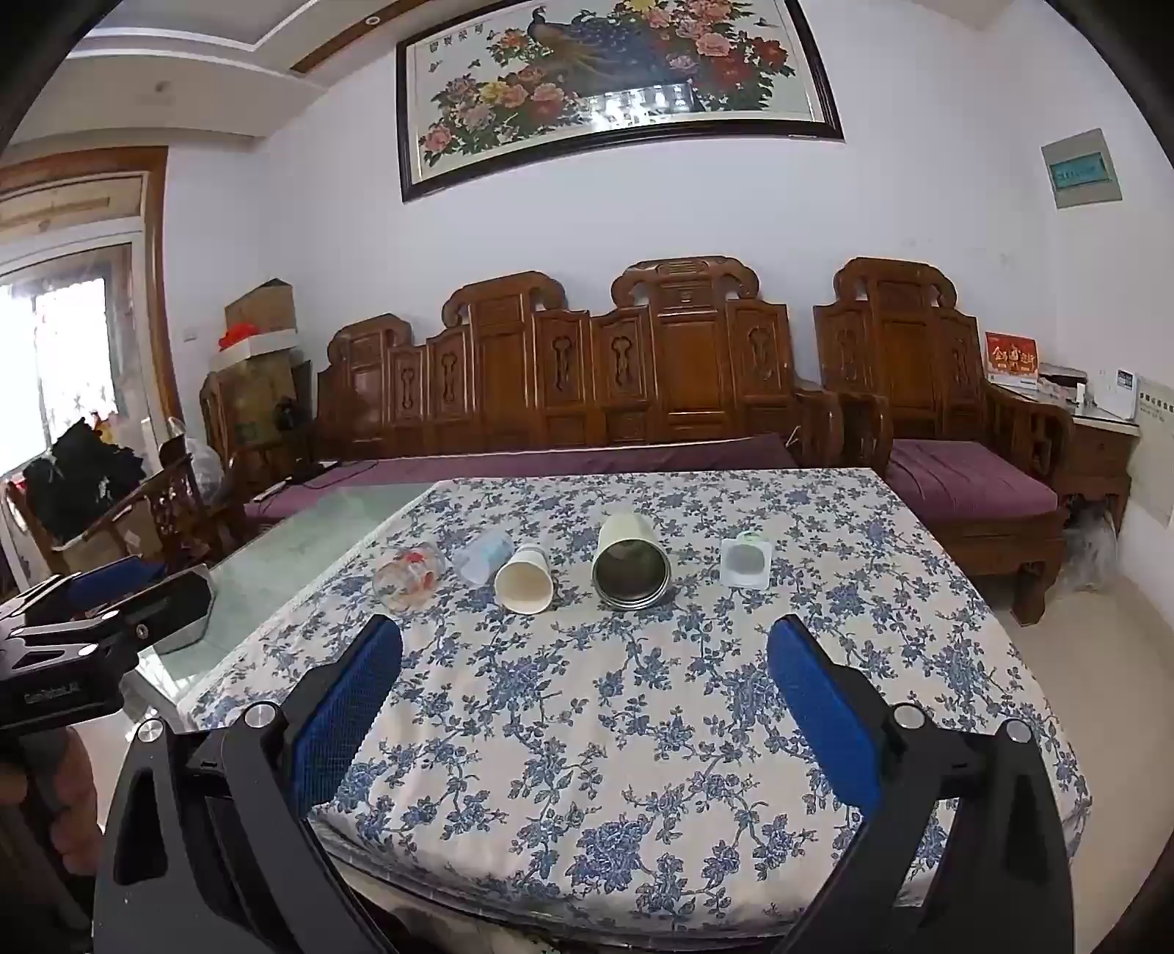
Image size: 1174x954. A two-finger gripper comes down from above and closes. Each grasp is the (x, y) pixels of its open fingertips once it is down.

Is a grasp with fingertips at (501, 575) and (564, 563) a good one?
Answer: Yes

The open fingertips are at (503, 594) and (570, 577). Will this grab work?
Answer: No

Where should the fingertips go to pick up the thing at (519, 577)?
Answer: [[489, 588], [559, 577]]

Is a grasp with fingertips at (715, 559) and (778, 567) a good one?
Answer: Yes

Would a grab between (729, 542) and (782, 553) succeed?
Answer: No

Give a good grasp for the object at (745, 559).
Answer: [[712, 558], [781, 567]]

